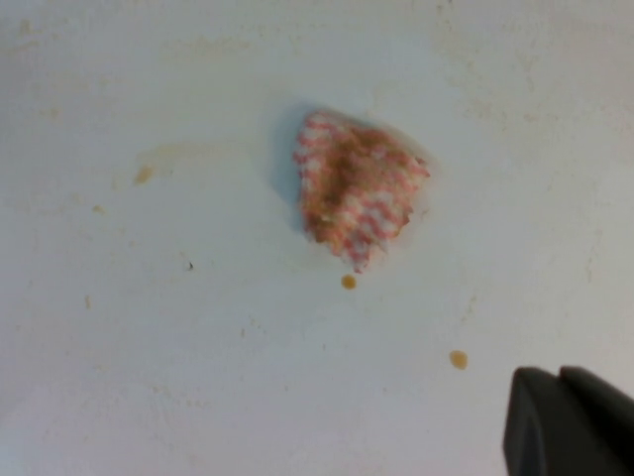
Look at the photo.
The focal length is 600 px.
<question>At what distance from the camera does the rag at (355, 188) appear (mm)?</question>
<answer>451 mm.</answer>
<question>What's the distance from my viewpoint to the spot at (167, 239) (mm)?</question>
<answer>461 mm.</answer>
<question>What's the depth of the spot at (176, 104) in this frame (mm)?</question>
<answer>479 mm.</answer>
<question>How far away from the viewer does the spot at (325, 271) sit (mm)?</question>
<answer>459 mm.</answer>
